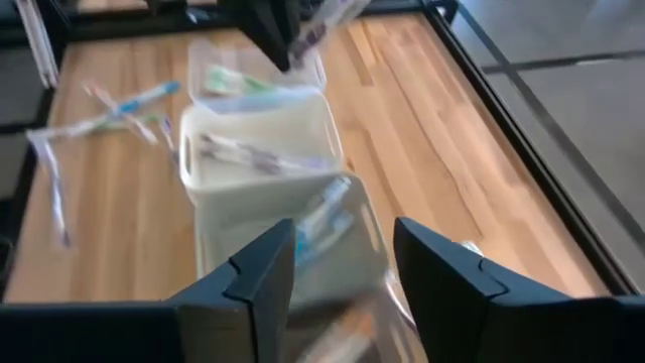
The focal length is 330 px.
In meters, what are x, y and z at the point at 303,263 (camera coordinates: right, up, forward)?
(-0.021, -0.105, 0.406)

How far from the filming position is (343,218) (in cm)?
41.9

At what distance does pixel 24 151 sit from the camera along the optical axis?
0.474m

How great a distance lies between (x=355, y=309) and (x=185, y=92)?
44.3cm

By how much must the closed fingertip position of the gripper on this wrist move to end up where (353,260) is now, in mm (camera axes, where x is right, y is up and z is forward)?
(30, -85, 307)

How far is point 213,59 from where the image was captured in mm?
601

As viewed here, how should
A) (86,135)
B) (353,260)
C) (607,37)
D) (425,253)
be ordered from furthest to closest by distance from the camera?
(607,37) > (86,135) > (353,260) > (425,253)

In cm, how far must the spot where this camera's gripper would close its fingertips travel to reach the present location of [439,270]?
3.6

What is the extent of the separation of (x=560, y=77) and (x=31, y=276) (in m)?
2.525

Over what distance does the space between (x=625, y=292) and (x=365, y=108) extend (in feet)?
1.423

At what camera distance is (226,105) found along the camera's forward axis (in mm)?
462

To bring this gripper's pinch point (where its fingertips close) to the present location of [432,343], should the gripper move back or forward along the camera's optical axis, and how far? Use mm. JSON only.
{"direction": "back", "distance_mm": 27}

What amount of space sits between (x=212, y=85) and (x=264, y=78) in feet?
0.333

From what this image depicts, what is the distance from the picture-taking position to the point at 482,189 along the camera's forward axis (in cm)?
49.3

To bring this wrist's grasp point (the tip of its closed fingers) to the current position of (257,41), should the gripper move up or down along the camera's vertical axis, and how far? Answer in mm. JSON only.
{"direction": "up", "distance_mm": 138}

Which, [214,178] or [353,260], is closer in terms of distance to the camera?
[353,260]

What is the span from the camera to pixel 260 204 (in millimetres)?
410

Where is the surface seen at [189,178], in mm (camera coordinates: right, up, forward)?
(-155, 0, 387)

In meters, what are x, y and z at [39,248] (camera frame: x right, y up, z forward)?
(-0.349, -0.087, 0.404)

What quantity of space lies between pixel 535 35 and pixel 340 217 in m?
2.500

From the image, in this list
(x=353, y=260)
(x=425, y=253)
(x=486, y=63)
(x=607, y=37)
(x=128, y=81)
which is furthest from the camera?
(x=607, y=37)

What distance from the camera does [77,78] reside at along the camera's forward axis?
561mm

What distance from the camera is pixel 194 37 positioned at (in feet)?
2.090

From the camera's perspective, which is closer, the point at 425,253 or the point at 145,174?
the point at 425,253

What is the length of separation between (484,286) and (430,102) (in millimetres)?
566

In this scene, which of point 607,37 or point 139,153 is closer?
point 139,153

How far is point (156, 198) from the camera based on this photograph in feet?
1.480
